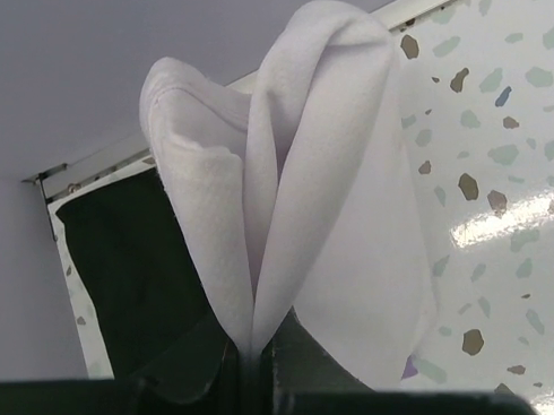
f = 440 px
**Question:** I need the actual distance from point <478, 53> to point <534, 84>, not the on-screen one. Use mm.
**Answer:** 45 millimeters.

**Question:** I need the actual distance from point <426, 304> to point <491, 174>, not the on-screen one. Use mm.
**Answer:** 106 millimeters.

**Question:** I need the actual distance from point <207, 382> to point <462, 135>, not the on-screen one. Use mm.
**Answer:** 309 millimeters.

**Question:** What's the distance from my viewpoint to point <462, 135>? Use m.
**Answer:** 0.326 meters.

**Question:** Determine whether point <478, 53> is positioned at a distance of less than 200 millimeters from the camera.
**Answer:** No.

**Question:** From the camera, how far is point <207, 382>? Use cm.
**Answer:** 6.9 centimeters.

